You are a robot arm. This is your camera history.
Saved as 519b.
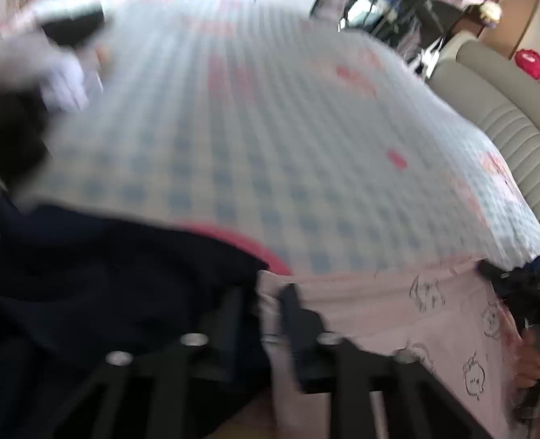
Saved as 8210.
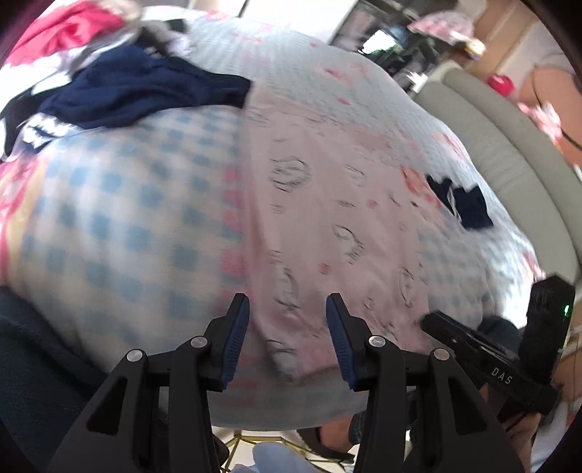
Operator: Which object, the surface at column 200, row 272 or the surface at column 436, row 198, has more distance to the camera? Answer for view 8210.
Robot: surface at column 436, row 198
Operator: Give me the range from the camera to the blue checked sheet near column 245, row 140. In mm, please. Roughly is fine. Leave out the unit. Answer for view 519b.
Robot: 214
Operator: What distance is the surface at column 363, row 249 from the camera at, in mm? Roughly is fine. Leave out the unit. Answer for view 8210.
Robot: 178
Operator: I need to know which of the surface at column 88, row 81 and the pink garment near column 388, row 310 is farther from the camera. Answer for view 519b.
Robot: surface at column 88, row 81
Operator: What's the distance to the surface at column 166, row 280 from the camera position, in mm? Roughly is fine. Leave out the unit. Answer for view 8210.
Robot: 112
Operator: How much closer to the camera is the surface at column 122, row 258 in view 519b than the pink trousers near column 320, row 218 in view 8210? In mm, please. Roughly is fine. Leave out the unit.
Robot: 79
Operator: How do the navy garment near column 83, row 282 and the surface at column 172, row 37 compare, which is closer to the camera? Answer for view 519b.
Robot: navy garment near column 83, row 282
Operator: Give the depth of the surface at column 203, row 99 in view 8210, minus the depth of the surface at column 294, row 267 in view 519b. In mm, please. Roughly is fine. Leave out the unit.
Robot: 64
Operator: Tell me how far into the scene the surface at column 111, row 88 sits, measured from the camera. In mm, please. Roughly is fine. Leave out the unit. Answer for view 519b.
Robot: 201
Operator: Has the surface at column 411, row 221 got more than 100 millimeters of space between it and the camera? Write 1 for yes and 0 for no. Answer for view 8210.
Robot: 1
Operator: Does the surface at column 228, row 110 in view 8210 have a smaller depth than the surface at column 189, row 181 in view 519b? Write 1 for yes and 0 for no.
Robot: 0
